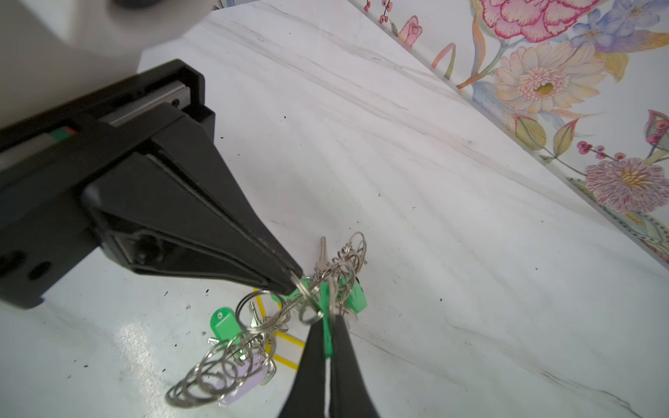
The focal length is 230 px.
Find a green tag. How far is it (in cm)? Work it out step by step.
Pixel: (226, 328)
Edge pixels: (217, 310), (231, 338)
Apparent size = √((231 − 217)² + (338 − 310)²) = 31 px
Real size ≈ 3.0 cm
Distance = focal length × real size / apparent size = 230 × 3.0 / 31 = 22.3 cm
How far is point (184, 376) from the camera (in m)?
0.214
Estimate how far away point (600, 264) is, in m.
0.322
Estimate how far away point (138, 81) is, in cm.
10.0
